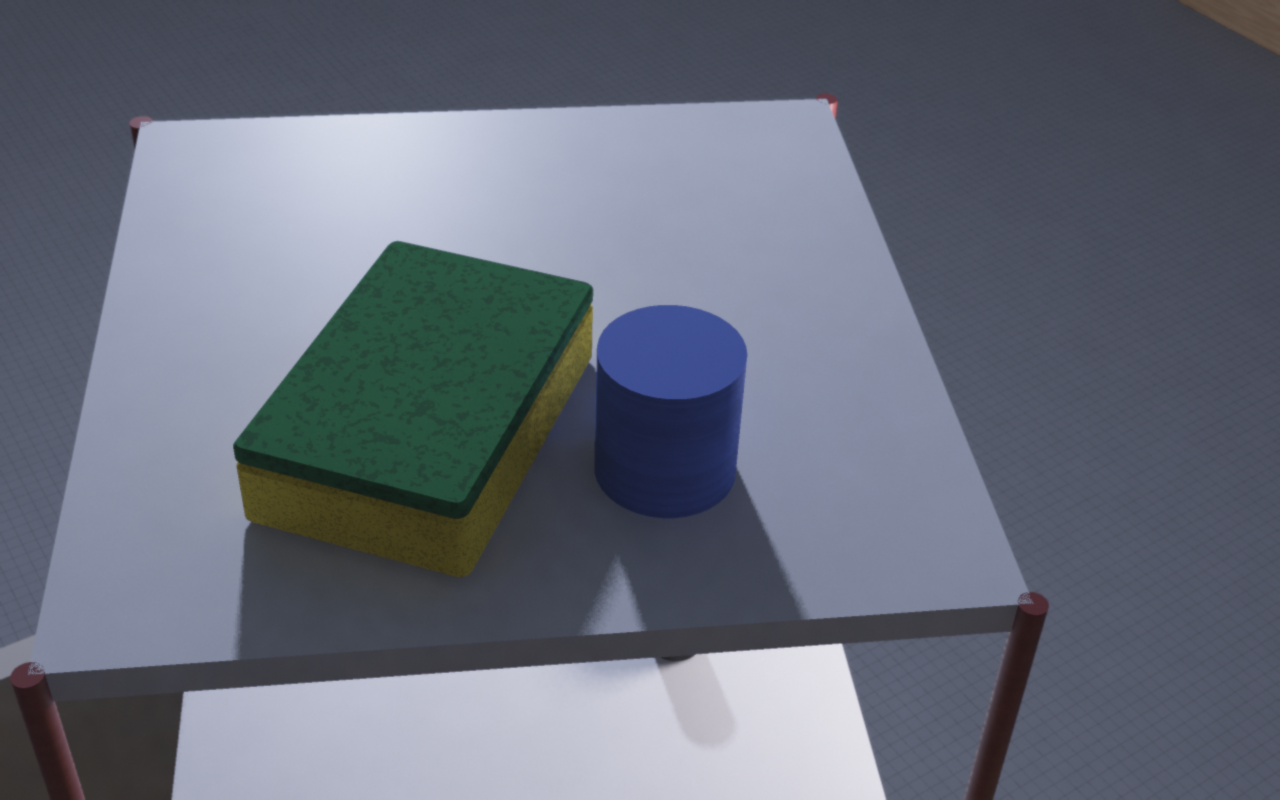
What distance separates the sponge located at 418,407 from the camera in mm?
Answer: 452 millimeters
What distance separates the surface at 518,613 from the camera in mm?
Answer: 434 millimeters
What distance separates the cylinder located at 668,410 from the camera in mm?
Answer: 437 millimeters
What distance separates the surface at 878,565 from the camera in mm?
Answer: 452 millimeters
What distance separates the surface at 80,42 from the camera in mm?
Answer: 3107 millimeters
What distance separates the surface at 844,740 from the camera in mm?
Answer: 633 millimeters
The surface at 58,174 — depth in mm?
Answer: 2761 millimeters
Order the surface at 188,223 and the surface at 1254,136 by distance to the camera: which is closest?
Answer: the surface at 188,223
